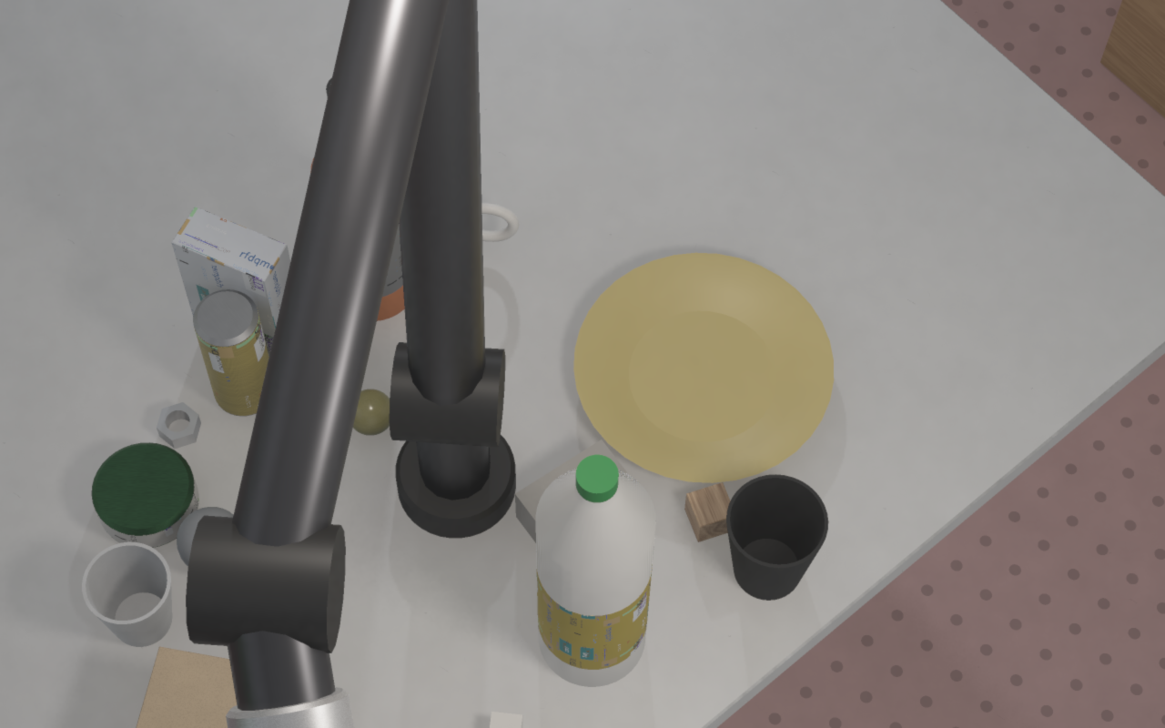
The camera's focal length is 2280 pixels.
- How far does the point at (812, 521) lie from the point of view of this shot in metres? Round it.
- about 1.8m
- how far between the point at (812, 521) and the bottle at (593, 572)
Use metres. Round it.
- about 0.3m
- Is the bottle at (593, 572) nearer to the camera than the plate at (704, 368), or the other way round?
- the bottle
